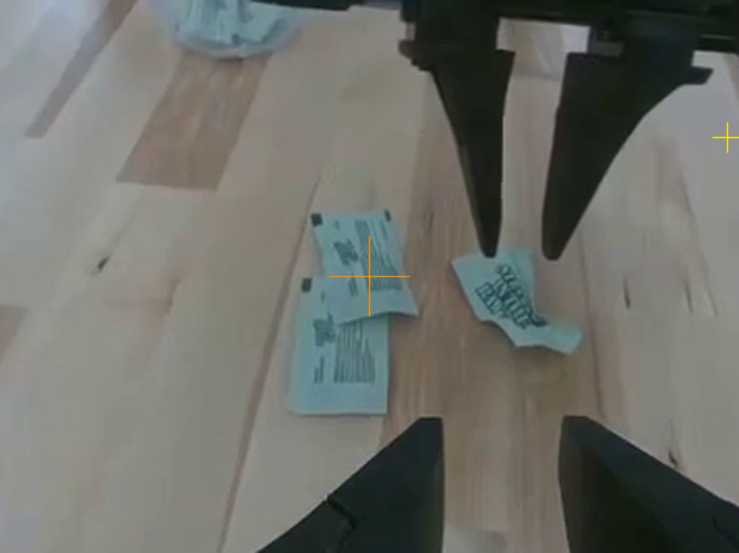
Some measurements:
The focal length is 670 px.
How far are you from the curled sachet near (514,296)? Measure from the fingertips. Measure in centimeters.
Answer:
16.6 cm
